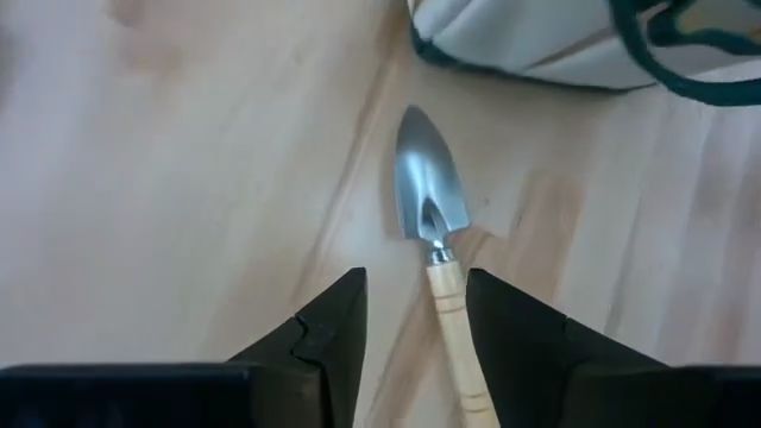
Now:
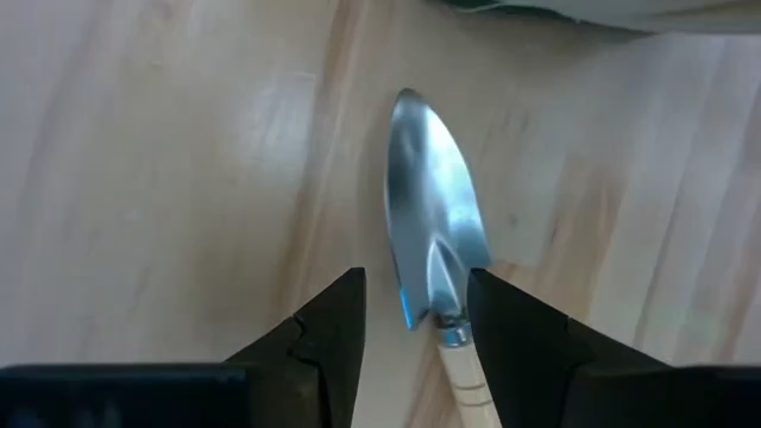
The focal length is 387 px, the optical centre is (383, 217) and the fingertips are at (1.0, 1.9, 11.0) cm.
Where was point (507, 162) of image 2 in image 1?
[484, 165]
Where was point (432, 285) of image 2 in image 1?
[423, 224]
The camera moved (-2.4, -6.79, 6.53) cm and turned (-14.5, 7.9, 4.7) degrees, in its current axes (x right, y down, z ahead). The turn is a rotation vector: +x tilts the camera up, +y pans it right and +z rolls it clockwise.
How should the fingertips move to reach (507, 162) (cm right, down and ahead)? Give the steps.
Same point in image 1: (484, 165)
Lens distortion: small
With the camera's turn undone = (484, 165) rotated by (14.5, -7.9, -4.7) degrees = (425, 56)
Disparity in y = 56 - 162 = -106 px
Pixels from centre = 56 - 217 = -161 px
Depth = (focal length × move down - pixels from centre × move ahead) / disparity = (387 × (-6.79) - (-161) × 6.53) / (-106) = (-2627.73 - (-1051.33)) / (-106) = -1576.4 / (-106) = 14.9 cm
Right of the camera = (x - centre x) × depth / focal length = (507 - 383) × 14.9 / 387 = 4.8 cm
Down from the camera = (y - centre y) × depth / focal length = (162 - 217) × 14.9 / 387 = -2.1 cm
From the fingertips = (right, down, depth) - fingertips = (4.8, -2.1, 14.9) - (1.0, 1.9, 11.0) = (3.8, -4.0, 3.9) cm
Would closing now pinch that exact spot? no
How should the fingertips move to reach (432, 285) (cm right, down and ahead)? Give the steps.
Same point in image 1: (423, 224)
Lens distortion: small
With the camera's turn undone = (423, 224) rotated by (14.5, -7.9, -4.7) degrees = (366, 123)
Disparity in y = 123 - 285 = -162 px
Pixels from centre = 123 - 217 = -94 px
Depth = (focal length × move down - pixels from centre × move ahead) / disparity = (387 × (-6.79) - (-94) × 6.53) / (-162) = (-2627.73 - (-613.82)) / (-162) = -2013.91 / (-162) = 12.4 cm
Right of the camera = (x - centre x) × depth / focal length = (432 - 383) × 12.4 / 387 = 1.6 cm
Down from the camera = (y - centre y) × depth / focal length = (285 - 217) × 12.4 / 387 = 2.2 cm
From the fingertips = (right, down, depth) - fingertips = (1.6, 2.2, 12.4) - (1.0, 1.9, 11.0) = (0.6, 0.3, 1.4) cm
Would closing now pinch that exact spot? maybe
